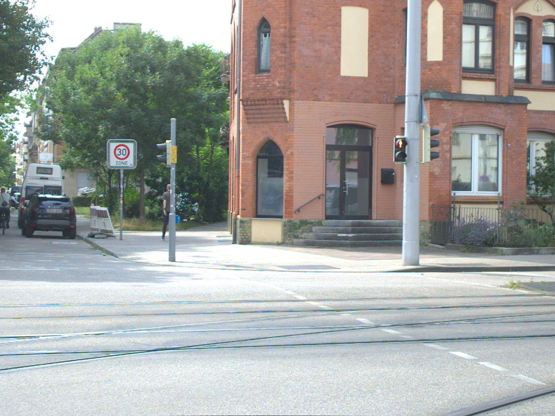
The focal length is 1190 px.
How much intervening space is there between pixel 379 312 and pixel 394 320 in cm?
117

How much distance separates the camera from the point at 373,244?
3369cm

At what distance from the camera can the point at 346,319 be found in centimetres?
1459

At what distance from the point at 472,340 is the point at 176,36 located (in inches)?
1787

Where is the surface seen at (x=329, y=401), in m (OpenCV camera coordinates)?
(0.37, 1.38, 8.57)

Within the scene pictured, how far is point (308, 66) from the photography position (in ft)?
113

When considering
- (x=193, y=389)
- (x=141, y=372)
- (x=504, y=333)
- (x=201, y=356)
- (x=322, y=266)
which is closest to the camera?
(x=193, y=389)

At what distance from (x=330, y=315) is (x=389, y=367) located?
4.61m

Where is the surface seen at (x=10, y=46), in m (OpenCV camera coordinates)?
(-9.03, -5.42, 40.05)

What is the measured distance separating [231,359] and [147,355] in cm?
84

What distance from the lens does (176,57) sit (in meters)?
56.4

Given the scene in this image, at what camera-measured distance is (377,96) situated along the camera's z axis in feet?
116

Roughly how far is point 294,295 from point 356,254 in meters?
13.1

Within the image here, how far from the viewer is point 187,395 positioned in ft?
29.1

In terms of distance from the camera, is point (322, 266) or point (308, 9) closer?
point (322, 266)

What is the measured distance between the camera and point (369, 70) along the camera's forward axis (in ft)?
116

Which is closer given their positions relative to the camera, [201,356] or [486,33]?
[201,356]

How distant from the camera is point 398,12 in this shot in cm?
3564

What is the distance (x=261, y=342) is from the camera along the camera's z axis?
12.2 m

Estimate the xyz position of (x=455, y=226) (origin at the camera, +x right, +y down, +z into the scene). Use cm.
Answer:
(509, 53, 3414)

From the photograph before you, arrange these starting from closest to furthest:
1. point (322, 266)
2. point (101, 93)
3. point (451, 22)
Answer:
point (322, 266), point (451, 22), point (101, 93)

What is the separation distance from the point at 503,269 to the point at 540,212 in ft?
36.9
